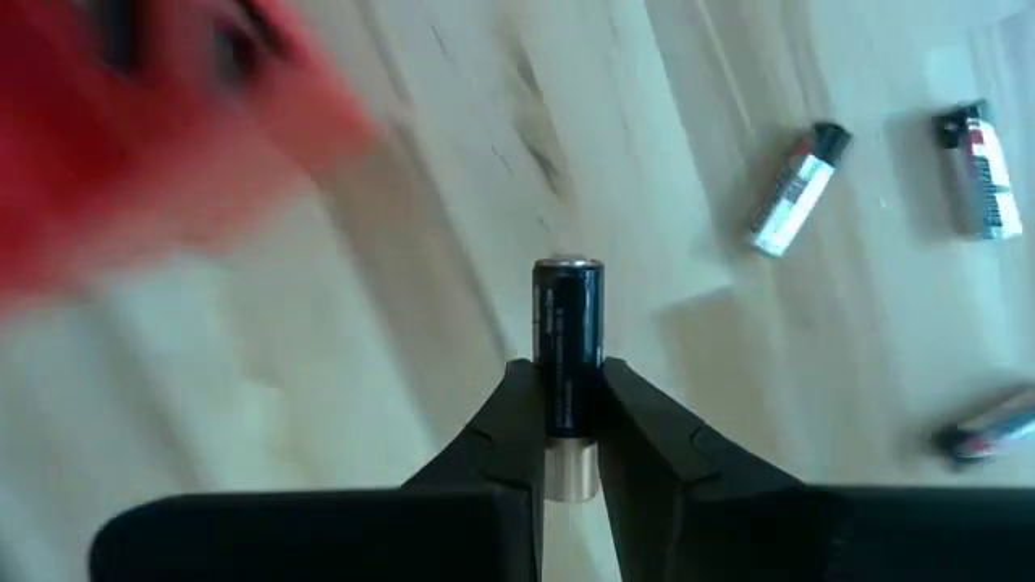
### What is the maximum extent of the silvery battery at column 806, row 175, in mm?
Around 50 millimetres long.

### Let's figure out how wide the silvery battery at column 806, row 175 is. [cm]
Around 1.4 centimetres, I'd say.

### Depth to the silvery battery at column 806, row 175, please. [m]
Looks like 0.184 metres.

